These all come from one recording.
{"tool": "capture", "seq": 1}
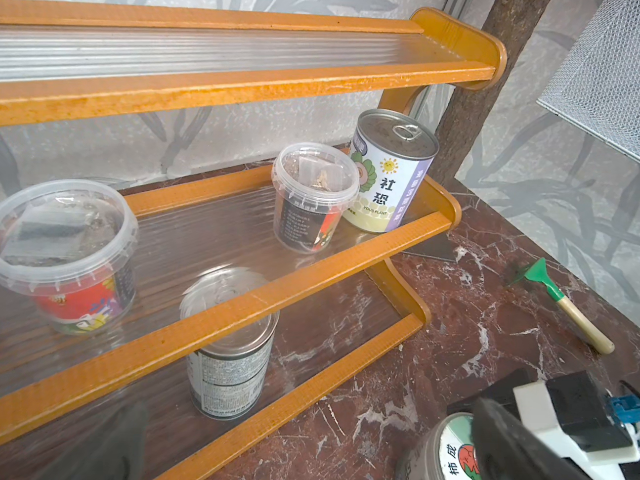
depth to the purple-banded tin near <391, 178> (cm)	28.6
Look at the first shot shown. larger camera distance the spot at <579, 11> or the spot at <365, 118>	spot at <579, 11>
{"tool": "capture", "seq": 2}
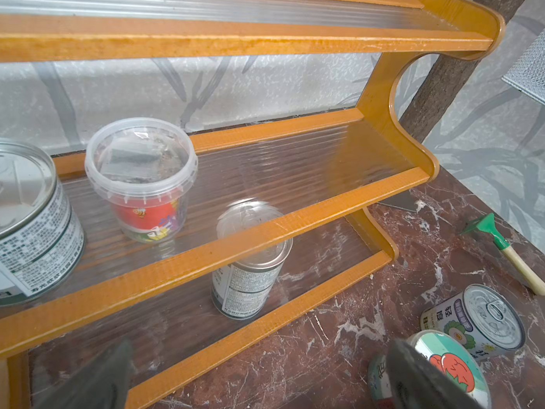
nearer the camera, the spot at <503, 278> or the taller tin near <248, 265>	taller tin near <248, 265>
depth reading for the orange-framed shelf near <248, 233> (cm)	22.4
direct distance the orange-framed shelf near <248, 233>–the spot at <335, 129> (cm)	21.6
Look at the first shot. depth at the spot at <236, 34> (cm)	21.6
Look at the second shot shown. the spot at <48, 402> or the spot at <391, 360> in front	spot at <48, 402>
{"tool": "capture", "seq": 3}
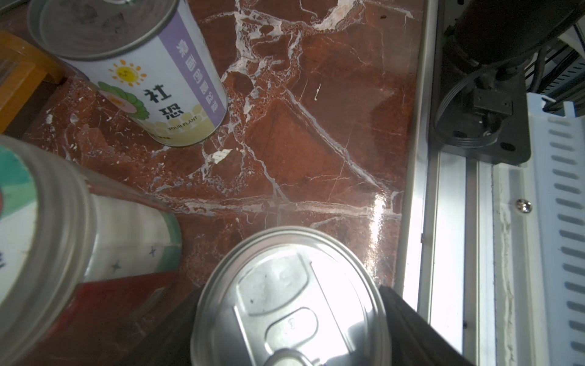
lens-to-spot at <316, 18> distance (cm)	21.3
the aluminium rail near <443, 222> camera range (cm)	15.1
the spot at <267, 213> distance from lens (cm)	15.5
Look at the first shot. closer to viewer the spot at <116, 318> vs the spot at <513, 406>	spot at <116, 318>
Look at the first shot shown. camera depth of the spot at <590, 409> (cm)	19.5
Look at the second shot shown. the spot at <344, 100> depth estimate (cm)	81.0
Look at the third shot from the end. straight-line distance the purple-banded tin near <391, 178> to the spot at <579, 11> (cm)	57.5
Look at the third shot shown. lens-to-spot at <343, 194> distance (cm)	15.9
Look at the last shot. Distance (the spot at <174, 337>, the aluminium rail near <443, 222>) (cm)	17.4
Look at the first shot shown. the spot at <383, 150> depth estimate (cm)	27.3
